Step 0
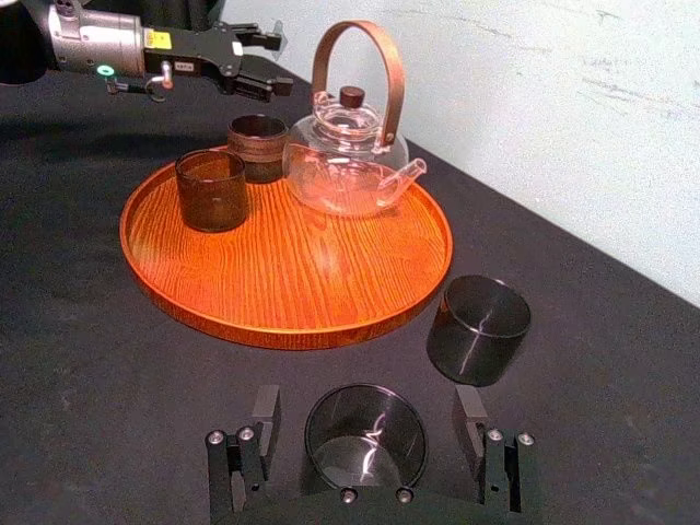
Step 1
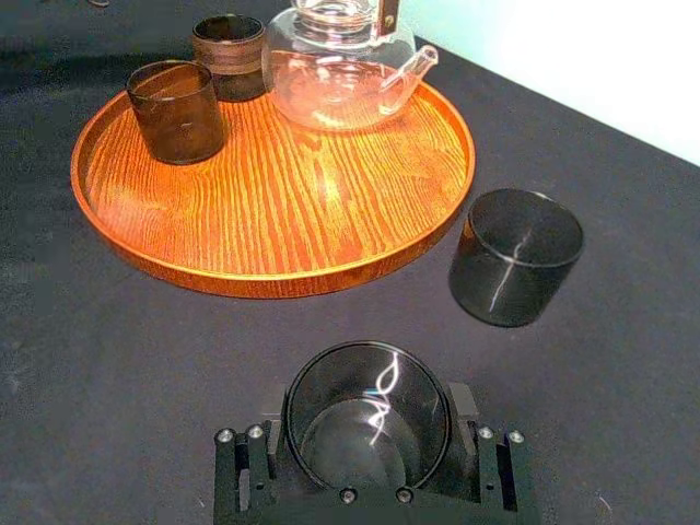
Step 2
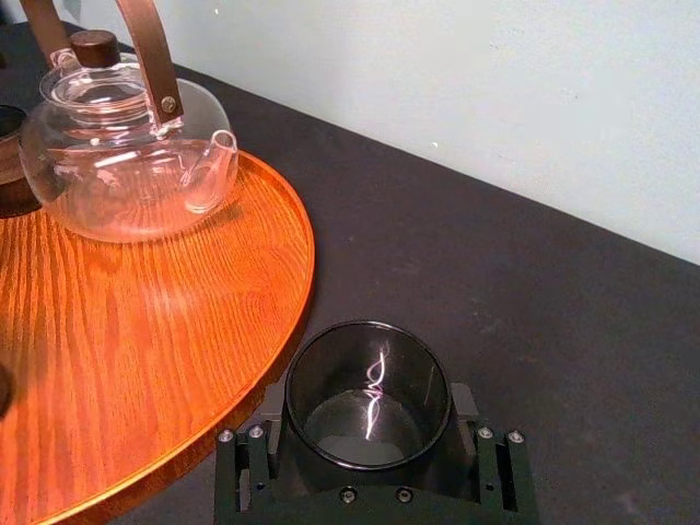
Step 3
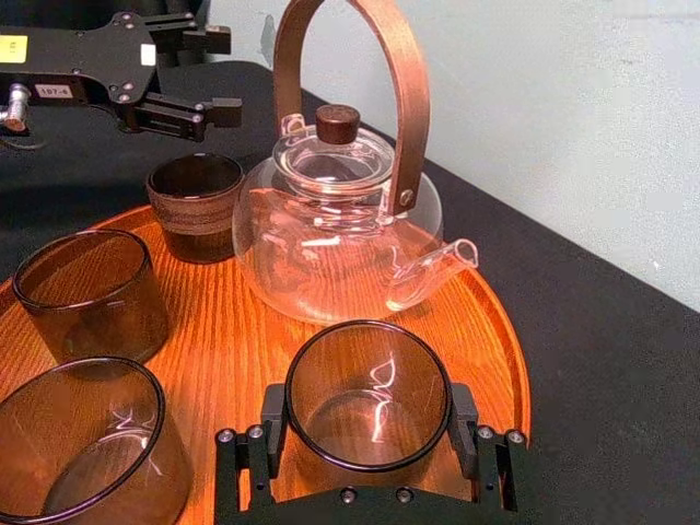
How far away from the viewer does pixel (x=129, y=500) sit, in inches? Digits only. 6.0
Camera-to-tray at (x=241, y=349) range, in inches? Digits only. 10.5
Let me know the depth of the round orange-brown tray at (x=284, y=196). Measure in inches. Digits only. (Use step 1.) 13.3
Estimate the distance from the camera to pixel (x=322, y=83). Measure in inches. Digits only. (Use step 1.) 14.2
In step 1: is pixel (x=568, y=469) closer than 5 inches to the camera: nope
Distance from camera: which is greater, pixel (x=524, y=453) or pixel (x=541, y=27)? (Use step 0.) pixel (x=541, y=27)
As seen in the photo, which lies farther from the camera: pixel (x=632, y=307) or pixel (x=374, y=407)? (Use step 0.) pixel (x=632, y=307)
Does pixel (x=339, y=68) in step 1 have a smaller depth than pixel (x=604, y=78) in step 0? yep
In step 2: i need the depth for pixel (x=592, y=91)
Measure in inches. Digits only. 11.5
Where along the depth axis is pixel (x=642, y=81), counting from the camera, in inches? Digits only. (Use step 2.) 10.7
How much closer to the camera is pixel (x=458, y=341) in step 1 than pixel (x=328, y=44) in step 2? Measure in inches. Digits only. 5.9
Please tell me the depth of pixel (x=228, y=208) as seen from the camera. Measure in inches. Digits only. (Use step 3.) 12.0
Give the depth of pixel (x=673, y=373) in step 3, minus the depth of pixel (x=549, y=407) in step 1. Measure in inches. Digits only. 1.6
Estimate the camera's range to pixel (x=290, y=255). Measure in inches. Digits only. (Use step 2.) 11.9
